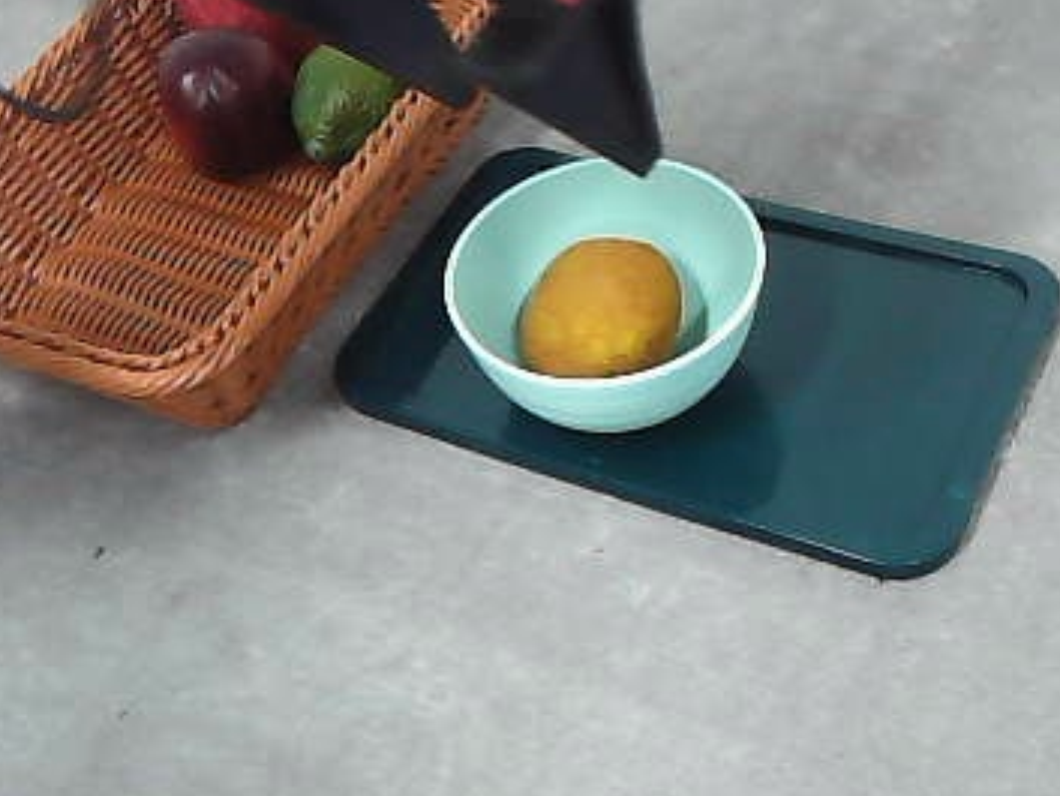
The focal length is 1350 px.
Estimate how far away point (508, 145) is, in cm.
64.1
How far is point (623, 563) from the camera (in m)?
0.497
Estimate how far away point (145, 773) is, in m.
0.471
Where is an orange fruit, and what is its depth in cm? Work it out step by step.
Location: (599, 310)
Opposite edges: (523, 307), (683, 307)
Size in the image = 683 - 523 = 160 px
Actual size ~ 6.1 cm
Distance from the camera = focal length * actual size / size in the image = 1350 * 6.1 / 160 = 51.5 cm
